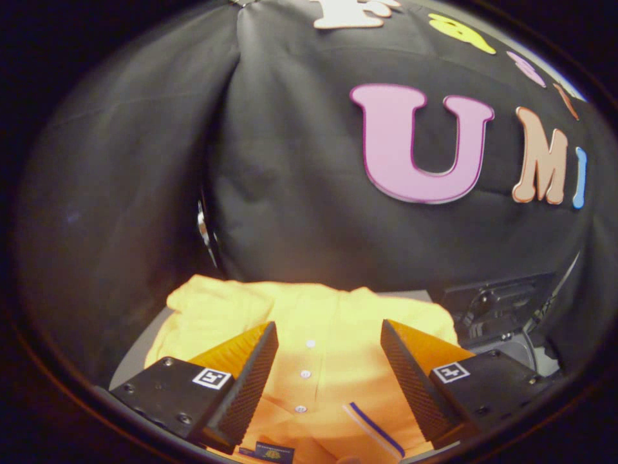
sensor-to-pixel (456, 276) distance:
0.437m
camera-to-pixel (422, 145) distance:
0.325m
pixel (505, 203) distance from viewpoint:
0.337m
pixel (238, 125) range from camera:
0.355m
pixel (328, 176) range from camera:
0.381m
